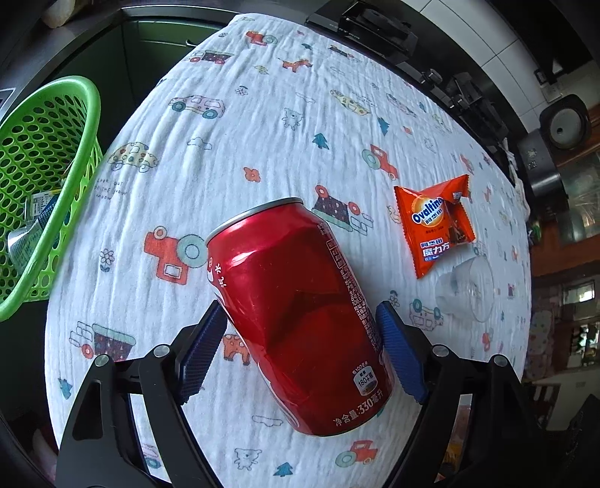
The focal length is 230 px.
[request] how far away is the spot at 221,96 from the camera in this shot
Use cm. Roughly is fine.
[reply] 17 cm.
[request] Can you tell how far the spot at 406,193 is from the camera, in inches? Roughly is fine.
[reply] 7 in.
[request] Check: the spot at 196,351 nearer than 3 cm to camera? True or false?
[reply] False.
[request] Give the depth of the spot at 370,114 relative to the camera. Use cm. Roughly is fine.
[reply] 23 cm.
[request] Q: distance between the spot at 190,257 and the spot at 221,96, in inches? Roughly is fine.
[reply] 6 in.
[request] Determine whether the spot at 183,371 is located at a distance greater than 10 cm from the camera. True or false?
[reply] False.
